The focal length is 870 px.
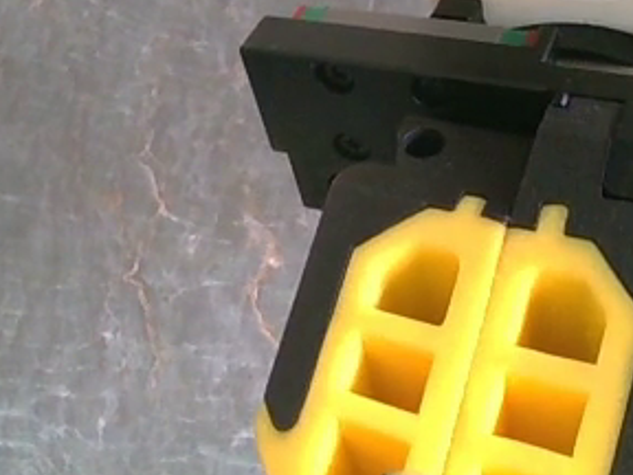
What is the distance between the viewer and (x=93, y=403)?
0.396 m

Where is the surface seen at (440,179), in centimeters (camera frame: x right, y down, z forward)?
(1.7, -0.8, 11.8)

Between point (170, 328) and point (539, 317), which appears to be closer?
point (539, 317)

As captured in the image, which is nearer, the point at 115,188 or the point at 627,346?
the point at 627,346

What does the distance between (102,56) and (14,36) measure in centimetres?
4.9

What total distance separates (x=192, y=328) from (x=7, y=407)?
9.6cm

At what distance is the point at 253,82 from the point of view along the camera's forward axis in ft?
0.466

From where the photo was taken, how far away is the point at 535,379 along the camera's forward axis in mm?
102

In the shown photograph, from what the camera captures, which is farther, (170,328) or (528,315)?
(170,328)

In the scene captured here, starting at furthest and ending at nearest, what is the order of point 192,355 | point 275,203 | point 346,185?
point 275,203
point 192,355
point 346,185

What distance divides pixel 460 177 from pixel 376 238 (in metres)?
0.014

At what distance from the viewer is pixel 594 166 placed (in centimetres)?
10.9

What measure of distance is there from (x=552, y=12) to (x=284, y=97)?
0.045m

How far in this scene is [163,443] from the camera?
400 mm

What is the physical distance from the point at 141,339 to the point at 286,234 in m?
0.112

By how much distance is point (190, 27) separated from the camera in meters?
0.558

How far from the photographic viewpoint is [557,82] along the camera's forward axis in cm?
11.8

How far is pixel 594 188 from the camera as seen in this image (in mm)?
108

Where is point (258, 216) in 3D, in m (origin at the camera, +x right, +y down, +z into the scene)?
(-0.032, -0.012, 0.496)

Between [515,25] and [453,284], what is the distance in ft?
0.176

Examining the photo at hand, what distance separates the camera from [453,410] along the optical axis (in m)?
0.104

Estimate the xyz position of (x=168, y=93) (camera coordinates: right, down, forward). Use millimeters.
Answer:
(-88, -86, 519)

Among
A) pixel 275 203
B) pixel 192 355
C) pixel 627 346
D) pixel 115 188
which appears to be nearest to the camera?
pixel 627 346
